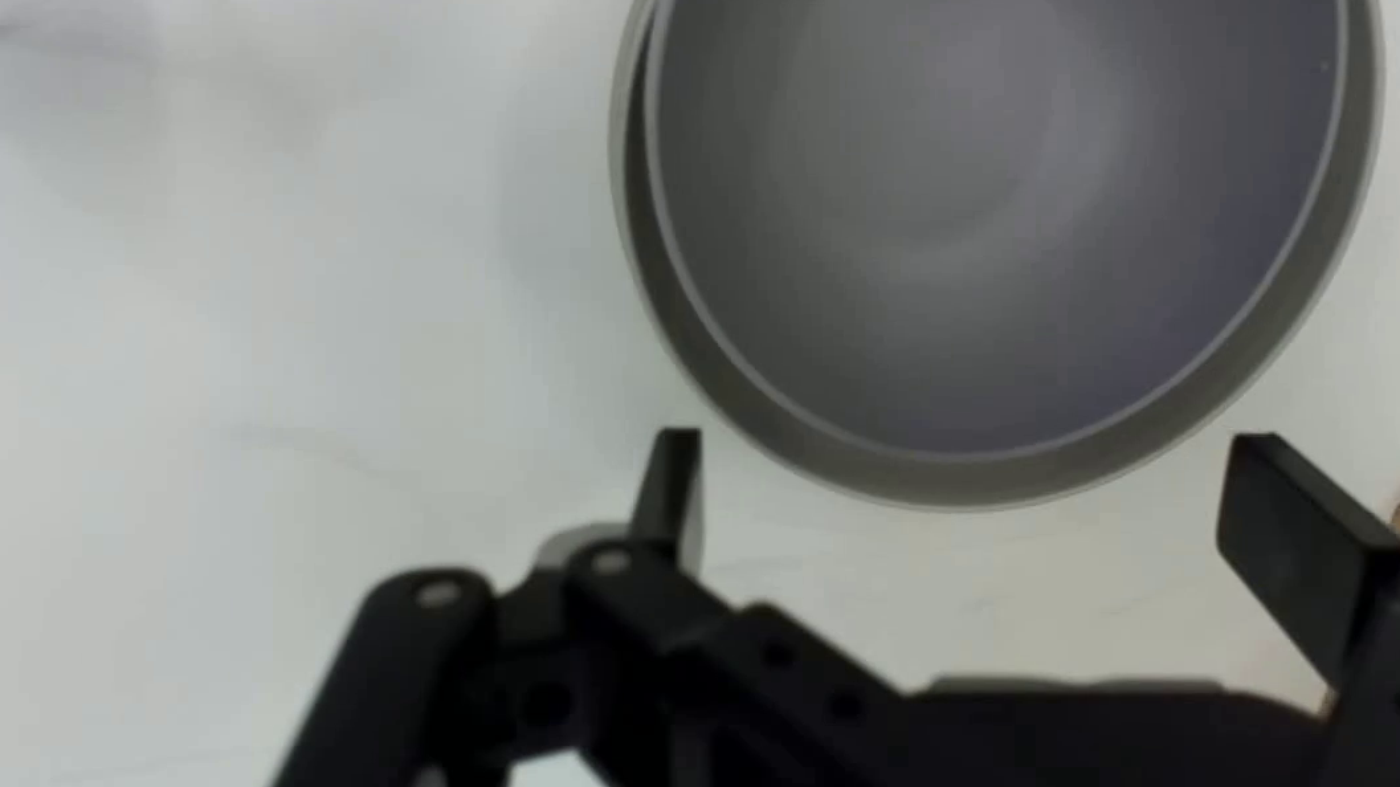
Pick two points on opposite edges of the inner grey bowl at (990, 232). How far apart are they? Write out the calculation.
Real span ≈ 22.4 cm
Opposite edges: (617, 190), (1359, 193)
Apparent span = √((1359 - 617)² + (193 - 190)²) = 742 px
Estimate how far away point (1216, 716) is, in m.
0.092
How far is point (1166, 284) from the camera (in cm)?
33.2
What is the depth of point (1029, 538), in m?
0.400
